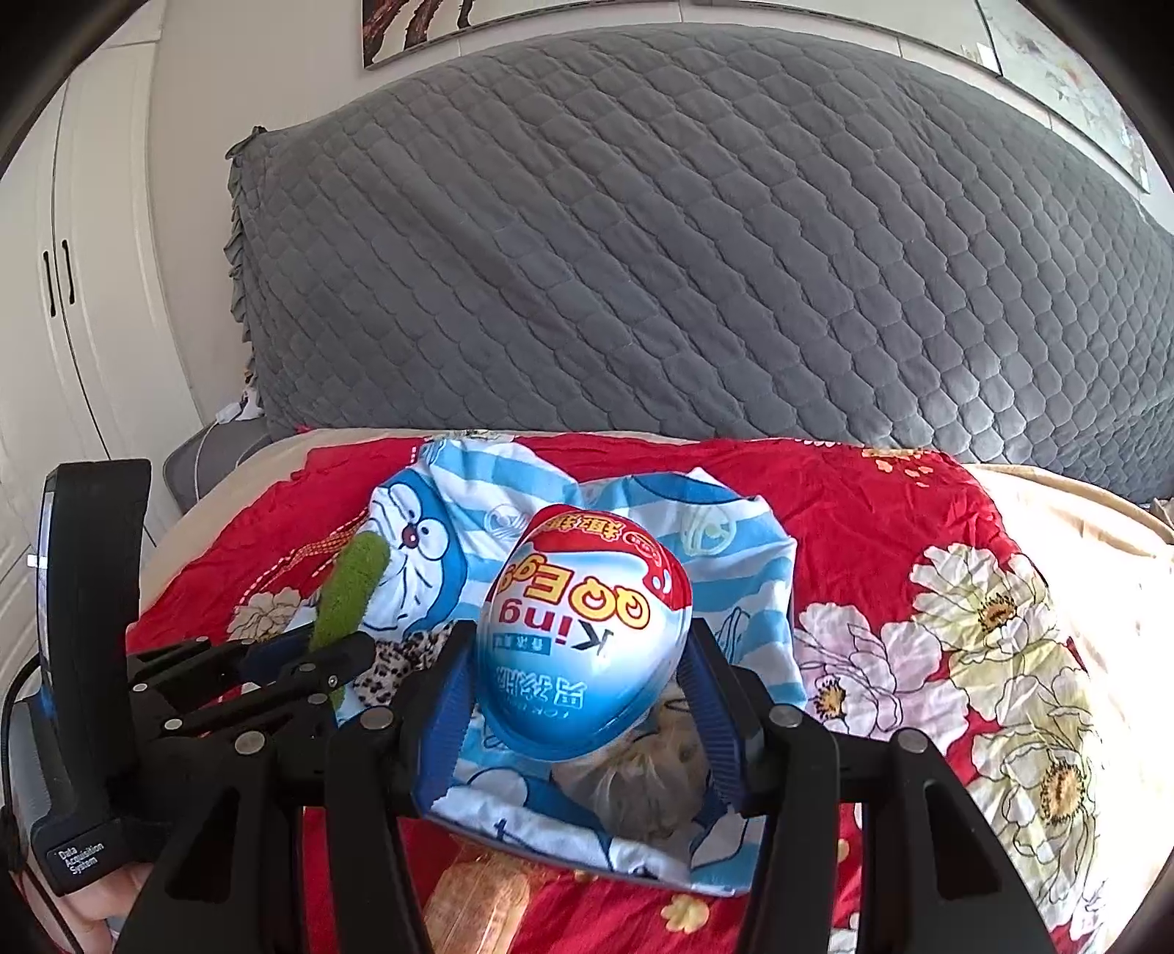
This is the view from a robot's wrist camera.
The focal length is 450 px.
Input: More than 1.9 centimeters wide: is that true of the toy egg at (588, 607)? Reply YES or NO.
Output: YES.
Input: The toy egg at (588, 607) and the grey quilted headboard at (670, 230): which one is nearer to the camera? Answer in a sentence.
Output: From the camera's viewpoint, the closer of the toy egg at (588, 607) and the grey quilted headboard at (670, 230) is the toy egg.
